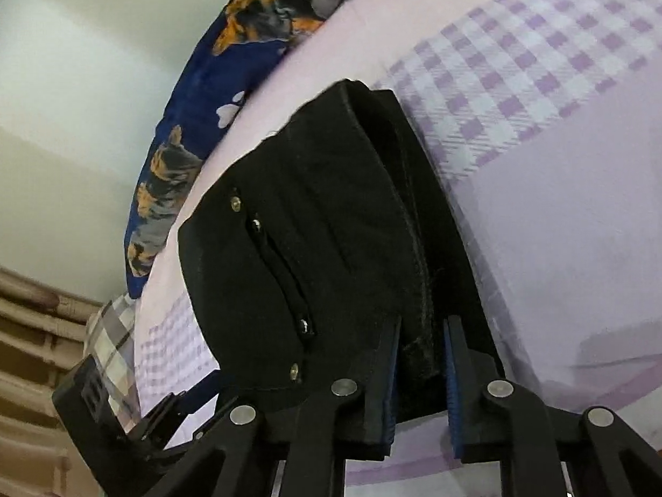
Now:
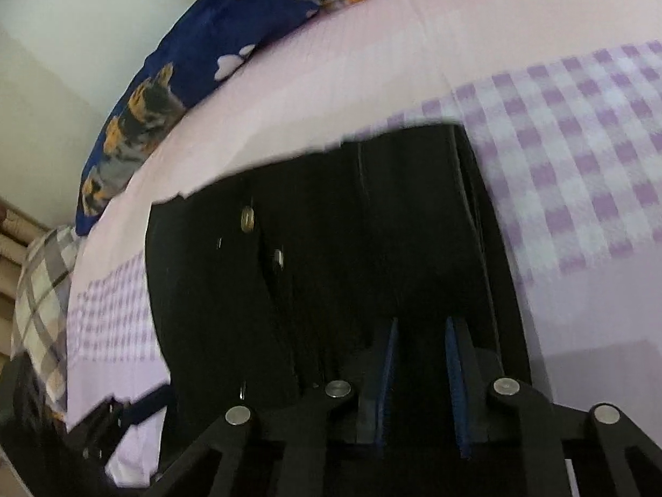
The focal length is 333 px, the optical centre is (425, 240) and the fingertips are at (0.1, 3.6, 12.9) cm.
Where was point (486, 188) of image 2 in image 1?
[408, 126]
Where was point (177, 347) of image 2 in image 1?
[218, 336]
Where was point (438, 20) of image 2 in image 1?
[375, 19]
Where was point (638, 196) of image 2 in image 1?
[540, 88]
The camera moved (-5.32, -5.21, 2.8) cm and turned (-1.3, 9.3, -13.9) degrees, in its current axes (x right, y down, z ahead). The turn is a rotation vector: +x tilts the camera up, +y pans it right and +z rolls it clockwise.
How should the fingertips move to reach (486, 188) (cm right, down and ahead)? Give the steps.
In image 1: (408, 126)
Lens distortion: small
Corrected for the turn = (408, 126) rotated by (1.3, -9.3, 13.9) degrees = (383, 108)
Disparity in x = 383 - 486 = -103 px
Pixels from centre = 383 - 425 = -42 px
Depth = (focal length × move right - pixels from centre × move ahead) / disparity = (333 × (-5.32) - (-42) × 2.8) / (-103) = (-1771.56 - (-117.6)) / (-103) = -1653.96 / (-103) = 16.1 cm
Right of the camera = (x - centre x) × depth / focal length = (486 - 425) × 16.1 / 333 = 2.9 cm
Down from the camera = (y - centre y) × depth / focal length = (188 - 240) × 16.1 / 333 = -2.5 cm
Offset = (right, down, depth) - fingertips = (2.9, -2.5, 16.1) - (0.1, 3.6, 12.9) = (2.8, -6.1, 3.2) cm
Would closing now pinch that exact spot? no
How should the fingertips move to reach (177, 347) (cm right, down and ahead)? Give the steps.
In image 1: (218, 336)
Lens distortion: too large to triangulate
Depth by eye ≈ 17.2 cm
Right of the camera ≈ -17.1 cm
Down from the camera ≈ 7.4 cm
Offset = (right, down, depth) - fingertips = (-17.1, 7.4, 17.2) - (0.1, 3.6, 12.9) = (-17.2, 3.8, 4.3) cm
Would closing now pinch that exact spot? no
